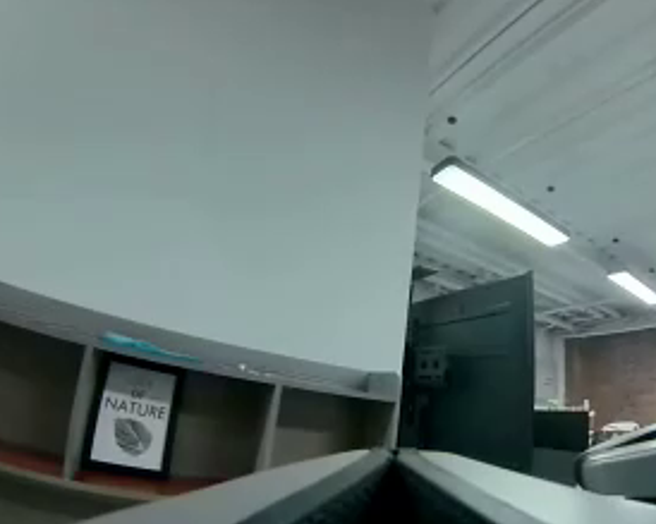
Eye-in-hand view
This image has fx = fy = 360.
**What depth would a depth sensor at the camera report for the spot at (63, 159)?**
Around 0.669 m.

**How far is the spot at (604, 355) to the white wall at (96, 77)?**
Around 5.797 m.

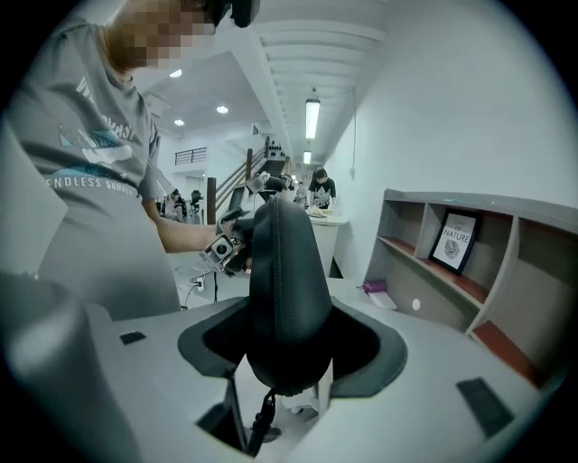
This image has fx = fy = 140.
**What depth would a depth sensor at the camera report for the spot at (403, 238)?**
Around 0.614 m.

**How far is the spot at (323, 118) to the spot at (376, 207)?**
Around 2.348 m.

